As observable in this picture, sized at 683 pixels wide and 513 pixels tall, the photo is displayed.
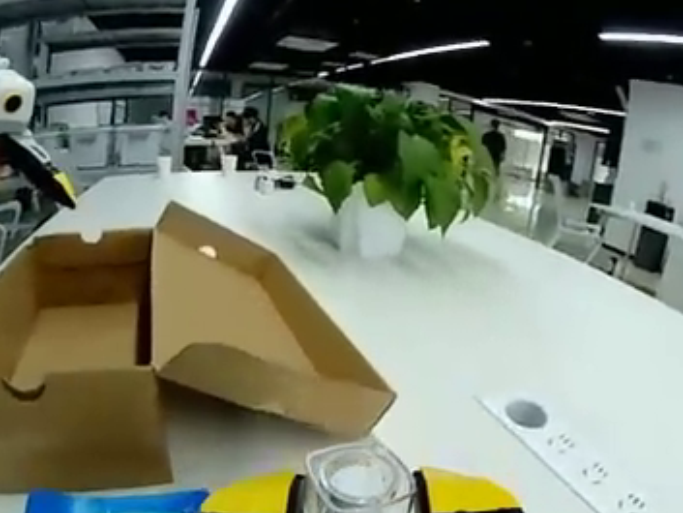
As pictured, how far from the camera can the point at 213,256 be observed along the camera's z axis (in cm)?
47.5

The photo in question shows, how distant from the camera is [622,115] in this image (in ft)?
14.444

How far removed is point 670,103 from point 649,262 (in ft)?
7.122

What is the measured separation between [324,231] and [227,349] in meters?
0.655

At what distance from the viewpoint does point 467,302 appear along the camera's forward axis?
547mm

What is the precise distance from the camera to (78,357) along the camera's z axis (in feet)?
1.042

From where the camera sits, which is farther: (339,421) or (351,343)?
(351,343)

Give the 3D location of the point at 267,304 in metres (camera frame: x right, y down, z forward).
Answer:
(-0.079, 0.051, 0.432)

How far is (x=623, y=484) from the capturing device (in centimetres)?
21.9

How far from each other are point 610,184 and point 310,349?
18.490 feet

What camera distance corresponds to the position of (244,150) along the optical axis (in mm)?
5443

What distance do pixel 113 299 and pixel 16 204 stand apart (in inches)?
73.92

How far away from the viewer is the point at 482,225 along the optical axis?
43.32 inches

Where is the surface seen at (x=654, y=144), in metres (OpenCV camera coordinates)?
(3.842, -1.512, 3.835)

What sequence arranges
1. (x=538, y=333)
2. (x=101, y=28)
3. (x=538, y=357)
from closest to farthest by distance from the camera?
(x=538, y=357) → (x=538, y=333) → (x=101, y=28)

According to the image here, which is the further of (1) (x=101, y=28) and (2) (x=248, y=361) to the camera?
(1) (x=101, y=28)

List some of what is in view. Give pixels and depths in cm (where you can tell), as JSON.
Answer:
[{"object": "potted plant", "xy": [386, 155], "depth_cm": 60.0}, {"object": "shoe box", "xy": [105, 361]}]

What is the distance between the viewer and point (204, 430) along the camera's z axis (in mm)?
264
